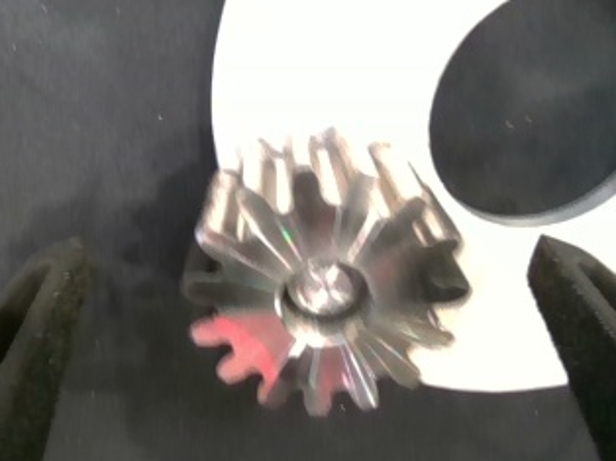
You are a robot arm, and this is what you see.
Side to side, the width of the wide silver star-toothed larger gear at column 322, row 273 is about 4 centimeters.
